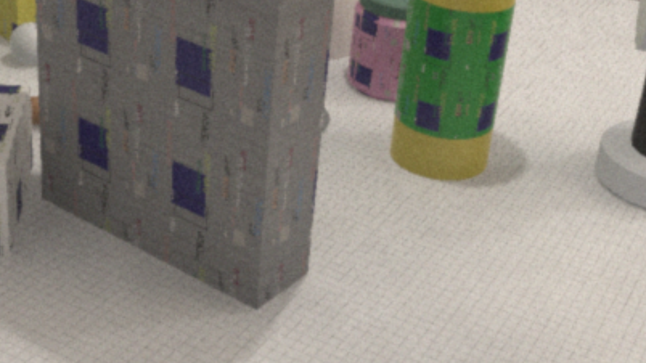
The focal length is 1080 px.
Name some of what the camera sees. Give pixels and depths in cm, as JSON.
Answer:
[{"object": "box", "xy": [183, 53], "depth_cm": 69.8}, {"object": "ball", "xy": [24, 42], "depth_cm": 102.8}]

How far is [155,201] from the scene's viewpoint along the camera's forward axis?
769 millimetres

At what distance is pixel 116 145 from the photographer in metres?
0.77

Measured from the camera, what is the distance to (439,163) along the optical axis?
917 mm

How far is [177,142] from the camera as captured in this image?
2.404 ft

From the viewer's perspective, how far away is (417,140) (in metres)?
0.92

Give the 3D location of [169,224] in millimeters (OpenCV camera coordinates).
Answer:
(-107, 29, 768)

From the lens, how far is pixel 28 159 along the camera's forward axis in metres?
0.86

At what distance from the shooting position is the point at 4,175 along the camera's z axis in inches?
29.39

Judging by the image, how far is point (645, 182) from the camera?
89.7 centimetres
